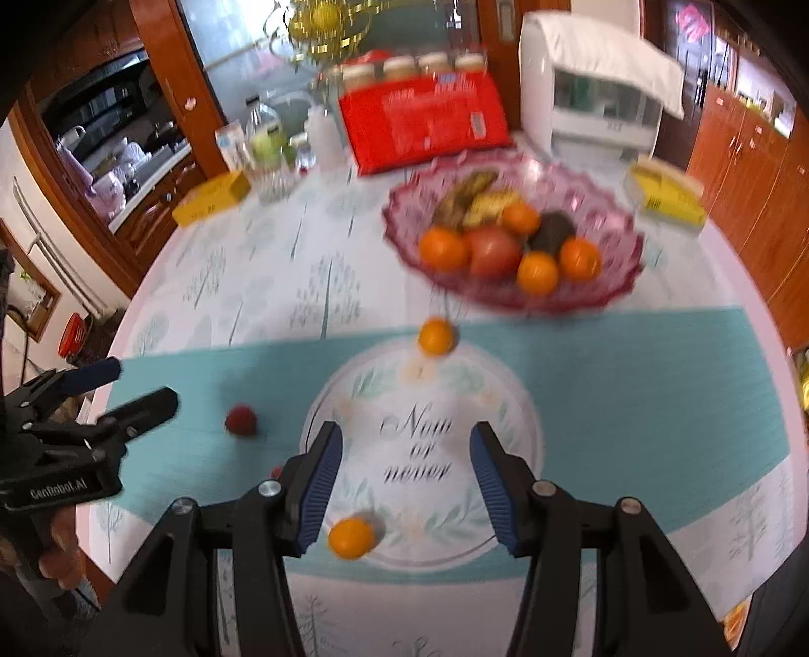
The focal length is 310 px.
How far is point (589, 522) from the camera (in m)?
0.063
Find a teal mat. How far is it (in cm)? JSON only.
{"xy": [658, 405], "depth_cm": 21.8}
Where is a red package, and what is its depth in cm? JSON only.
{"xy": [425, 122], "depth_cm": 40.5}
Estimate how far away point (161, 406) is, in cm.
12.4
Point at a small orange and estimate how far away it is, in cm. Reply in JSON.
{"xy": [435, 337], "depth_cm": 26.1}
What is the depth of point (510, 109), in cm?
48.2
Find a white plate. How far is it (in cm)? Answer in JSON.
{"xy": [455, 394], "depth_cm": 26.0}
